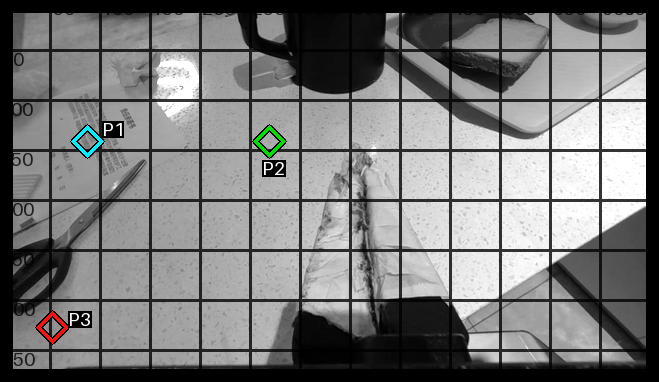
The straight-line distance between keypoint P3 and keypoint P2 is 0.28m.
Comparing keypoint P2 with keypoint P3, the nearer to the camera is keypoint P3.
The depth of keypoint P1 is 0.44m.
